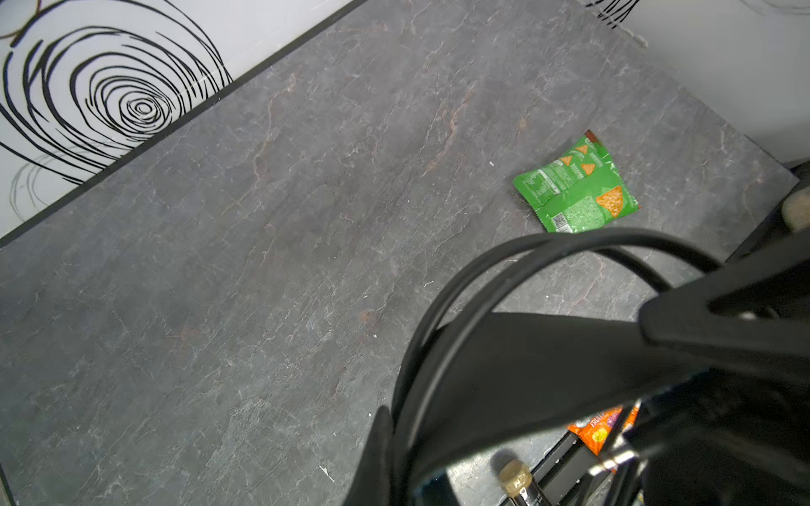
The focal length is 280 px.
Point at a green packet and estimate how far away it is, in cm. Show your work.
Pixel: (575, 192)
Edge pixels: (539, 217), (615, 168)
Size in pixels = sqrt((615 - 539)**2 + (217 - 168)**2) = 90 px
Physical size ~ 12.8 cm
Depth = focal length * physical size / size in pixels = 280 * 12.8 / 90 = 39.8 cm
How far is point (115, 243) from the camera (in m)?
0.430
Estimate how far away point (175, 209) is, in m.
0.440
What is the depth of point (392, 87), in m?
0.483
